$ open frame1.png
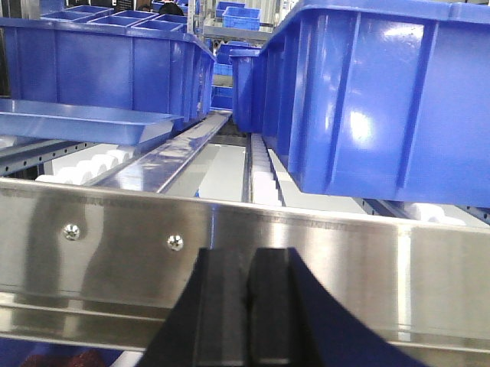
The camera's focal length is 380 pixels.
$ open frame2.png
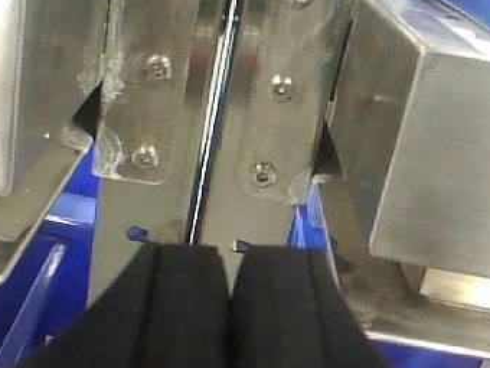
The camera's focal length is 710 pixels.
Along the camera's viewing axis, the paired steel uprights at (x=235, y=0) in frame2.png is 32.5 cm out.
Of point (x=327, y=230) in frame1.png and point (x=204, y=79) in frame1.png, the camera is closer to point (x=327, y=230) in frame1.png.
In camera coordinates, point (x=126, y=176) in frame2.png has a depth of 36.8 cm.
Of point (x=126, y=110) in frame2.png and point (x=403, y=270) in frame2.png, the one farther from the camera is point (x=126, y=110) in frame2.png.
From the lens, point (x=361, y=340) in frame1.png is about 7.0 cm away.
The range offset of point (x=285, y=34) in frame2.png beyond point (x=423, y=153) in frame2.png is 11.4 cm.
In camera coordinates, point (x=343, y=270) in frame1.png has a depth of 21.9 cm.
